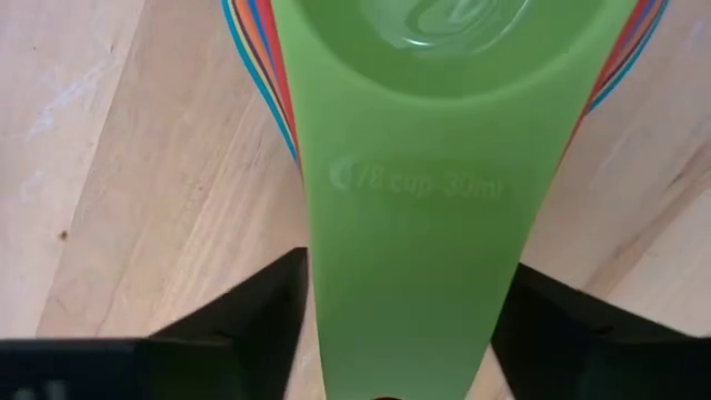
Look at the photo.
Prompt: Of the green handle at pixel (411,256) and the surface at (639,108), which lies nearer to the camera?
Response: green handle at pixel (411,256)

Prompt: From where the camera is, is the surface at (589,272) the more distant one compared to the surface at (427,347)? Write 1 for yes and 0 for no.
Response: 1

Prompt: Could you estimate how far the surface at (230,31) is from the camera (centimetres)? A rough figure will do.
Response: 12

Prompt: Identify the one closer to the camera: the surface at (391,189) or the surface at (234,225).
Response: surface at (391,189)

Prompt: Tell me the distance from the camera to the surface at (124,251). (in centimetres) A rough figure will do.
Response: 15

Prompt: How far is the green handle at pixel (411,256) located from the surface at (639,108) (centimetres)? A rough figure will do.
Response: 10

